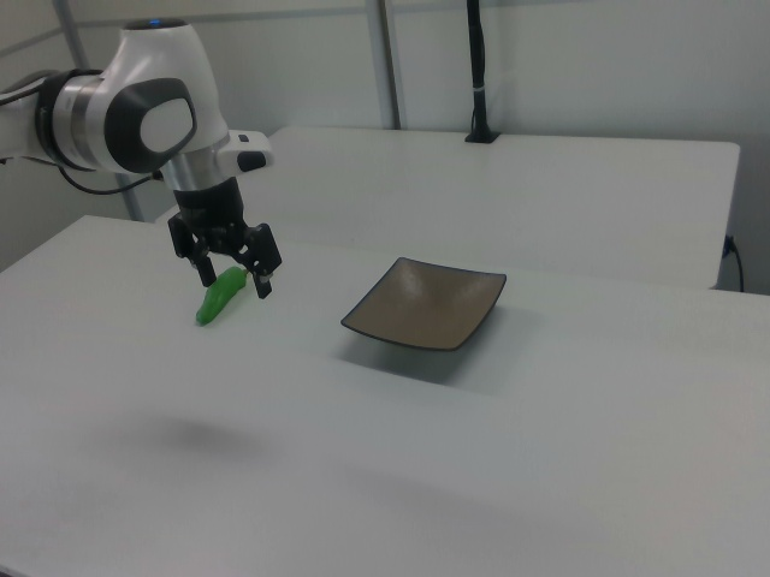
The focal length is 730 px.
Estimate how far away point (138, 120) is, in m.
0.71
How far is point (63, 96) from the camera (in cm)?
72.8
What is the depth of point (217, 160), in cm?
82.9
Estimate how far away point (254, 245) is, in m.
0.89
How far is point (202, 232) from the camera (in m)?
0.92
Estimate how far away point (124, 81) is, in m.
0.72
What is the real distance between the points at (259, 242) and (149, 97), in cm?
22.4
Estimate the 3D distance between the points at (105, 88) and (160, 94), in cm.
5.2
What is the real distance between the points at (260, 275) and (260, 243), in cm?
5.5
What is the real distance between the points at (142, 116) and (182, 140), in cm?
5.6
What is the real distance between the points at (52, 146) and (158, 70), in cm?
13.3
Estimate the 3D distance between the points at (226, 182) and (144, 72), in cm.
17.4
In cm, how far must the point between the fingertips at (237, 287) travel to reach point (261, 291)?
5.1
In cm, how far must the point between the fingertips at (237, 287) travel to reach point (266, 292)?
5.6
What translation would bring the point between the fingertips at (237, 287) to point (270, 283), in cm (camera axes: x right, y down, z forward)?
4.8, -0.6, -3.3
